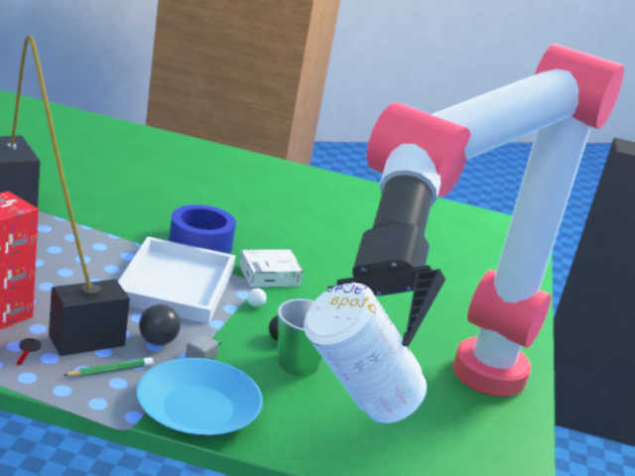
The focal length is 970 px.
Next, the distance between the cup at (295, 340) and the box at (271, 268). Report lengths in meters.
0.25 m

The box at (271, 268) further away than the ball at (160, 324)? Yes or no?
yes

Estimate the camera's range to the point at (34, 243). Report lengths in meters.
1.29 m

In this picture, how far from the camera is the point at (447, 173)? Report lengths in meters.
1.08 m

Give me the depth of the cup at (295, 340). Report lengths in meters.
1.30 m

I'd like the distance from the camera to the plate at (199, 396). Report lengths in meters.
1.25 m

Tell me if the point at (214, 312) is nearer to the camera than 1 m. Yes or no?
no

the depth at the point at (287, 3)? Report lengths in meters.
2.70 m

